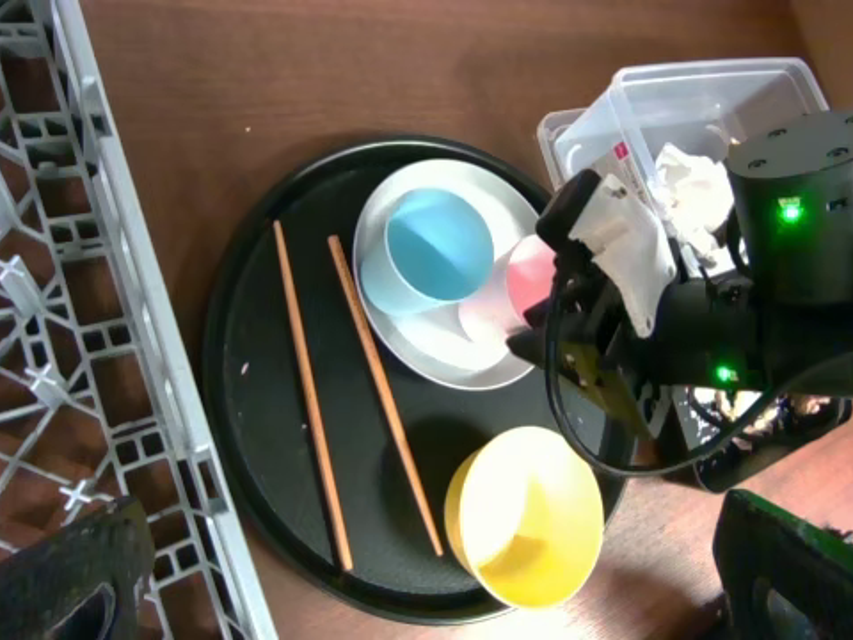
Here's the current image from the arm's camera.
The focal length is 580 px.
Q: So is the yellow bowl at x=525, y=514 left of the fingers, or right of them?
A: right
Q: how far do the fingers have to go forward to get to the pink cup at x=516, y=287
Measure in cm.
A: 29.1 cm
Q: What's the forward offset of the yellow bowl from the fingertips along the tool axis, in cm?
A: 26.4 cm
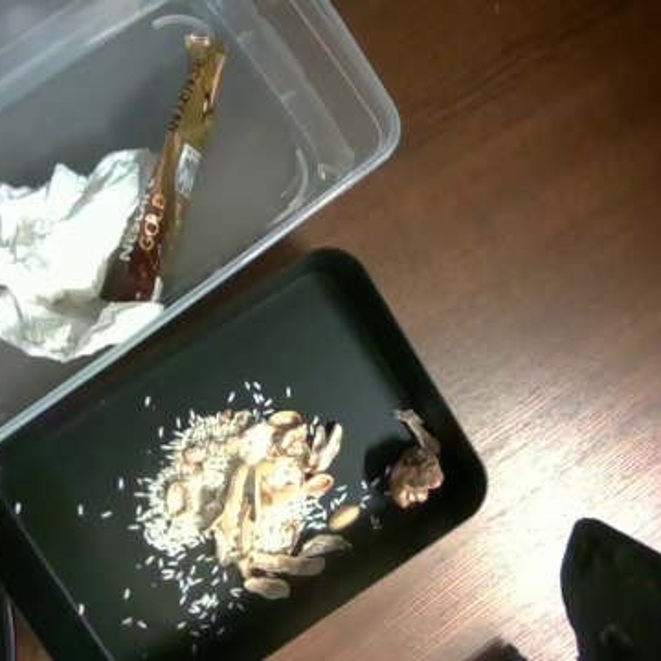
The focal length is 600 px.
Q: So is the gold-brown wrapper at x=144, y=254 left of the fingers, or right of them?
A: left
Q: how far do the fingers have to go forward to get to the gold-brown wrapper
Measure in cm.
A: 24.7 cm
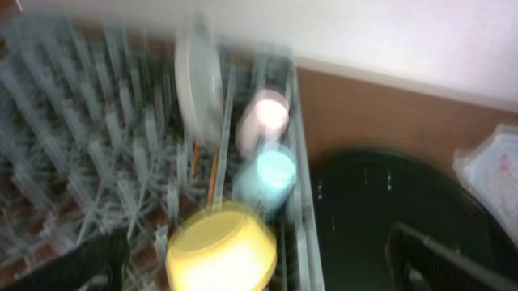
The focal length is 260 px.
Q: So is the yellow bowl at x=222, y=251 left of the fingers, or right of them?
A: left
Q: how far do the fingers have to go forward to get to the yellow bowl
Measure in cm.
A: 10.3 cm
